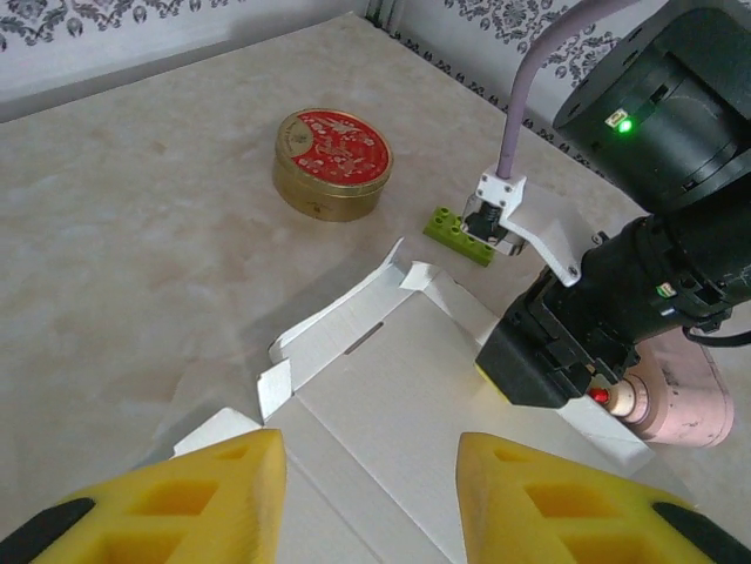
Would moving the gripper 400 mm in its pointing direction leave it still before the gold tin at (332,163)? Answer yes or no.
no
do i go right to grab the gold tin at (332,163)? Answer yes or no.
no
